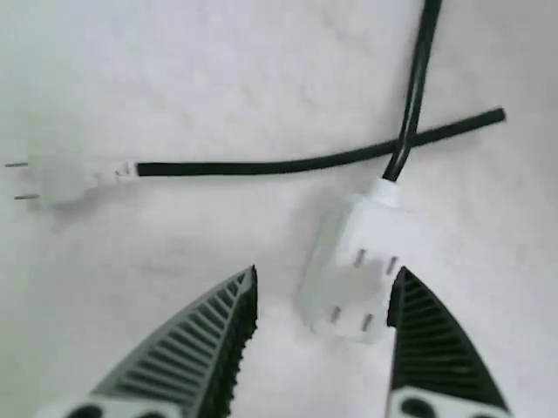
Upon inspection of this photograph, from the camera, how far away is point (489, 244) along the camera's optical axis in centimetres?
13.7

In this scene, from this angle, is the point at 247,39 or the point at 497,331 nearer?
the point at 247,39

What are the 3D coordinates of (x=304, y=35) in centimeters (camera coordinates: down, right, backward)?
(-5.2, 1.1, -12.2)

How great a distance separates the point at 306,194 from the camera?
5.42 inches

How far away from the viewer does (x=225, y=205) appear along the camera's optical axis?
141 millimetres

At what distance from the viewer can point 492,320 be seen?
0.146 metres

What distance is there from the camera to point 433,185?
13.3 centimetres

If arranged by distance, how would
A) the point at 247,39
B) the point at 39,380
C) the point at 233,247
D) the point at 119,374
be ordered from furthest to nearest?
the point at 39,380, the point at 233,247, the point at 247,39, the point at 119,374

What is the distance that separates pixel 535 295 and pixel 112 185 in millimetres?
156

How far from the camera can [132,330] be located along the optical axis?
161mm

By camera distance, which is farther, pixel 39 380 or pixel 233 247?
pixel 39 380

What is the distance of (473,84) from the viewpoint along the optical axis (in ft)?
0.401

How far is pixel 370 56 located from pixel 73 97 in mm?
99

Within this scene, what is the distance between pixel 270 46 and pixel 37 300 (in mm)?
135

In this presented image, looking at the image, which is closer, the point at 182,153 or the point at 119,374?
the point at 119,374

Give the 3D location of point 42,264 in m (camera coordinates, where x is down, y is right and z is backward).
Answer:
(0.024, -0.089, -0.157)

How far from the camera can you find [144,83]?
13.2 cm

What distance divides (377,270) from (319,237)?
2.3cm

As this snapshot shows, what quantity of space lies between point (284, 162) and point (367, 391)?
0.099 meters

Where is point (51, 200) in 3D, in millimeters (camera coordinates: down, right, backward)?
(-1, -81, -148)

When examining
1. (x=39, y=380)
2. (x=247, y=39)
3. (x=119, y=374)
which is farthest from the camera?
(x=39, y=380)

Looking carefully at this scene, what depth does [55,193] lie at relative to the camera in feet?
0.457

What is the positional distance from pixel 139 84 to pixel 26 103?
0.137 ft
